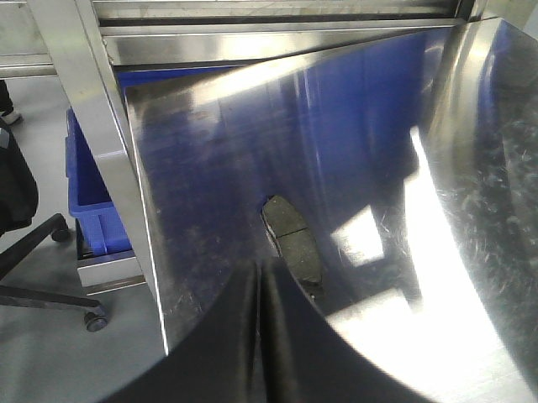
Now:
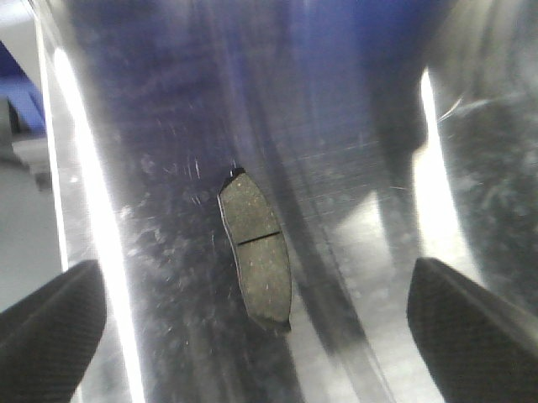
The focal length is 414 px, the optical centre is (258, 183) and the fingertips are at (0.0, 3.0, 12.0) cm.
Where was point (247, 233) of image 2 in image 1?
[283, 230]
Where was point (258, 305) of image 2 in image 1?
[297, 272]
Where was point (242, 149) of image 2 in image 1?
[273, 184]
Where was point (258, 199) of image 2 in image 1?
[289, 209]
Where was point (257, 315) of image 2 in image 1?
[297, 279]
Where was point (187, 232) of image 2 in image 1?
[239, 237]
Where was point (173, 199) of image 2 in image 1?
[227, 218]
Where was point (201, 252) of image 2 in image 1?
[250, 248]
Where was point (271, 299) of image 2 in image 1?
[306, 268]
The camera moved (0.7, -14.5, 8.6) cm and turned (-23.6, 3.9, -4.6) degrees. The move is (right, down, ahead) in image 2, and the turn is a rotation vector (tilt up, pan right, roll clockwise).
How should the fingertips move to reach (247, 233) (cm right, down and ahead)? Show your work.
Same point in image 1: (283, 230)
Lens distortion: small
Without the rotation = (283, 230) rotated by (23.6, -3.9, 4.6) degrees = (258, 56)
Disparity in y = 56 - 233 = -177 px
Pixels from centre = 56 - 183 = -127 px
Depth = (focal length * move down - pixels from centre * move ahead) / disparity = (414 * (-14.5) - (-127) * 8.6) / (-177) = (-6003 - (-1092.2)) / (-177) = -4910.8 / (-177) = 27.7 cm
Right of the camera = (x - centre x) * depth / focal length = (247 - 258) * 27.7 / 414 = -0.7 cm
Down from the camera = (y - centre y) * depth / focal length = (233 - 183) * 27.7 / 414 = 3.3 cm
Offset = (right, down, depth) - fingertips = (-0.7, 3.3, 27.7) - (0.0, 3.0, 12.0) = (-0.7, 0.3, 15.7) cm
Between the fingers? no
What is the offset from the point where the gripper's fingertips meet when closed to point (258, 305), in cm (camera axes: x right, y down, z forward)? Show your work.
Same point in image 1: (297, 272)
Lens distortion: small
Without the rotation = (297, 272) rotated by (23.6, -3.9, 4.6) degrees = (268, 101)
Disparity in y = 101 - 305 = -204 px
Pixels from centre = 101 - 183 = -82 px
Depth = (focal length * move down - pixels from centre * move ahead) / disparity = (414 * (-14.5) - (-82) * 8.6) / (-204) = (-6003 - (-705.2)) / (-204) = -5297.8 / (-204) = 26.0 cm
Right of the camera = (x - centre x) * depth / focal length = (258 - 258) * 26.0 / 414 = 0.0 cm
Down from the camera = (y - centre y) * depth / focal length = (305 - 183) * 26.0 / 414 = 7.7 cm
Offset = (right, down, depth) - fingertips = (0.0, 7.7, 26.0) - (0.0, 3.0, 12.0) = (0.0, 4.7, 14.0) cm
Between the fingers? no
